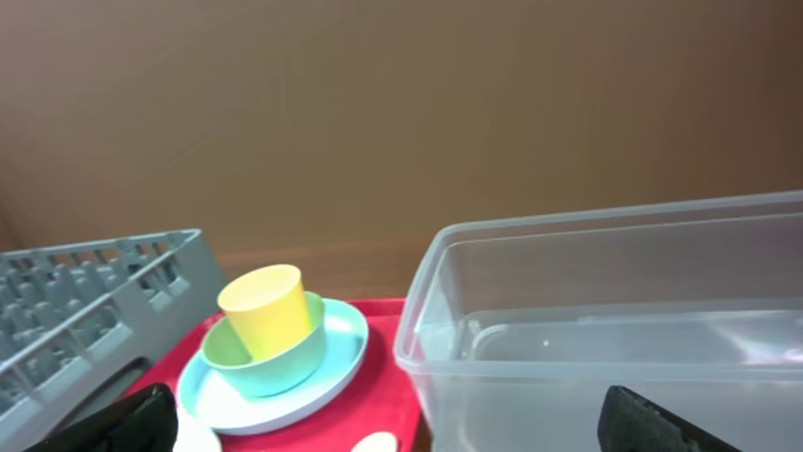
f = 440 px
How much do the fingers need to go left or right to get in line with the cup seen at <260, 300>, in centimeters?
Something like 11.1 cm to the left.
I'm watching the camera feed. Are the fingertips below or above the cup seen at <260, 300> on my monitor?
In the photo, the fingertips are below the cup seen at <260, 300>.
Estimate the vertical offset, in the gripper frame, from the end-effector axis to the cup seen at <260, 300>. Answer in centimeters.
Move 13.0 cm down.
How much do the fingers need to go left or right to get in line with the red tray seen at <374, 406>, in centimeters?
Something like 1.2 cm to the left.
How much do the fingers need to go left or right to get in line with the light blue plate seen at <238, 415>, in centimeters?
Something like 12.9 cm to the left.
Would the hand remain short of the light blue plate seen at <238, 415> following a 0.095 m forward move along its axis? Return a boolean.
true
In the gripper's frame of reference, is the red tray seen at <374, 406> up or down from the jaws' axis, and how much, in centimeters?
Move 19.8 cm down.
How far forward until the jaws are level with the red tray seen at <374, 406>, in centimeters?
Roughly 20.0 cm ahead of the tips.
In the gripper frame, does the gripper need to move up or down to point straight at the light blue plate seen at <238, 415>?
It's down in the gripper's frame.
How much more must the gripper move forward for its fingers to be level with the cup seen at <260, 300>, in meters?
Approx. 0.252 m.
